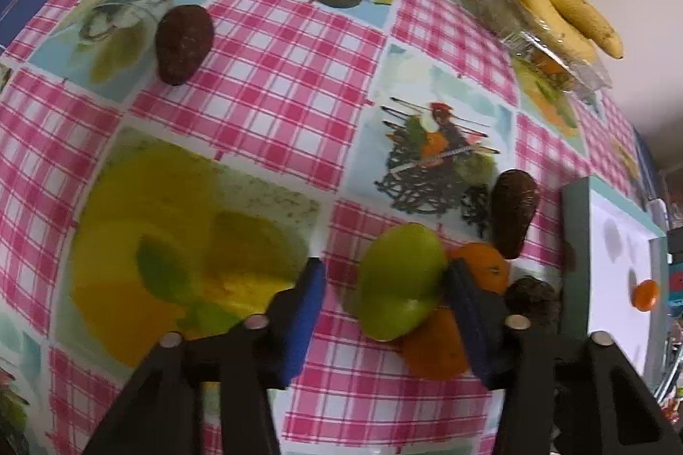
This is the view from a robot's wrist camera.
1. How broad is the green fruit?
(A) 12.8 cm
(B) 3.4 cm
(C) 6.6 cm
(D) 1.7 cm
(B) 3.4 cm
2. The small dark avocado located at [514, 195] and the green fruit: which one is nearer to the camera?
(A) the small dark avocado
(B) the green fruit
(B) the green fruit
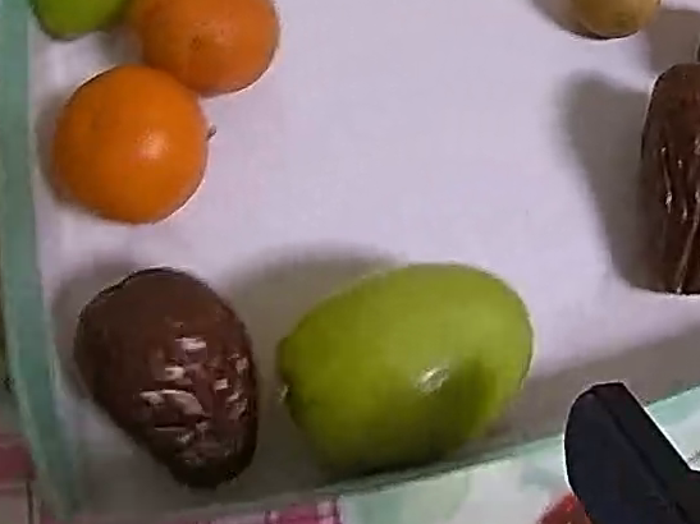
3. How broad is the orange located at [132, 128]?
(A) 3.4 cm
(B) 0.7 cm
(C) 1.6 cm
(A) 3.4 cm
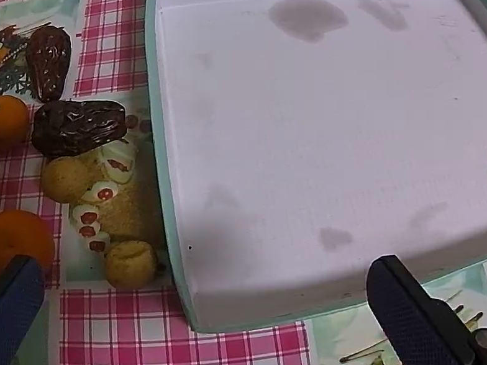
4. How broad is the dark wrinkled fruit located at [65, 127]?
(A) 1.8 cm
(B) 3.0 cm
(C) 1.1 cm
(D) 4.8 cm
(B) 3.0 cm
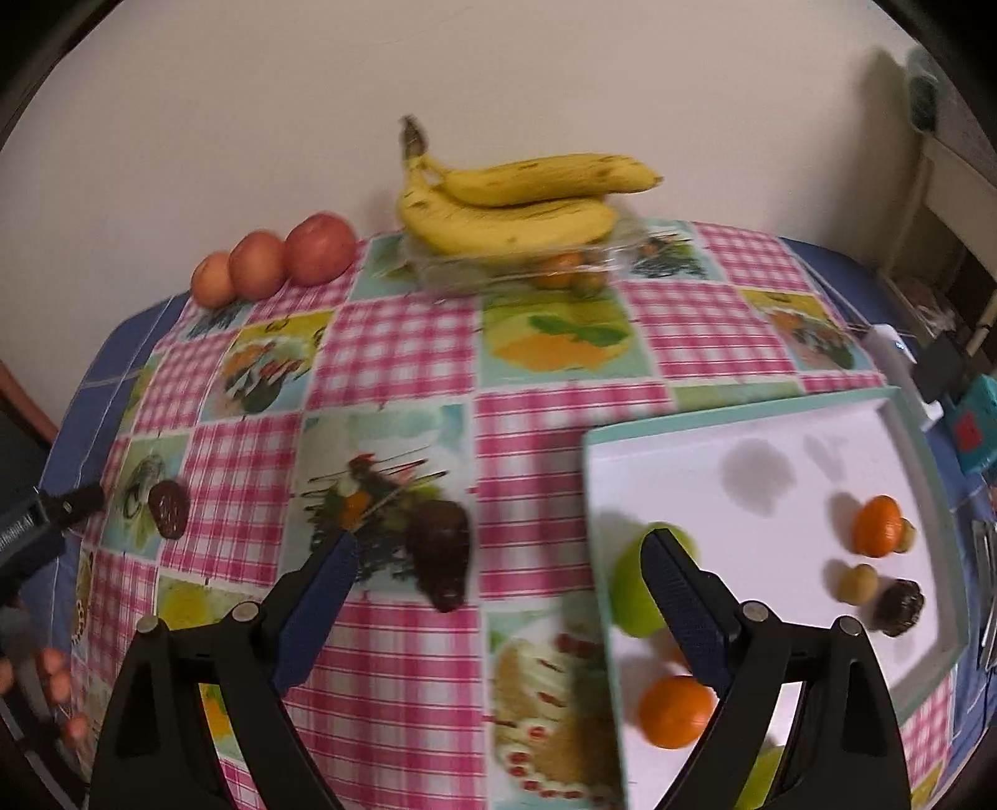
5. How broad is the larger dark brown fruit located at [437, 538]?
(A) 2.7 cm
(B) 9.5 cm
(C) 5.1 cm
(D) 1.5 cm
(A) 2.7 cm
